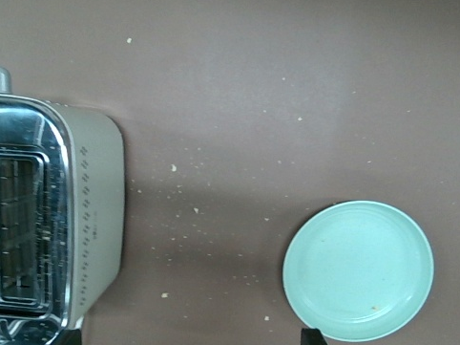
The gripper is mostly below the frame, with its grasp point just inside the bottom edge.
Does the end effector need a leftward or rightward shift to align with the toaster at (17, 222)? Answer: Left
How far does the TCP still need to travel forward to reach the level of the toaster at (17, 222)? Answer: About 214 millimeters
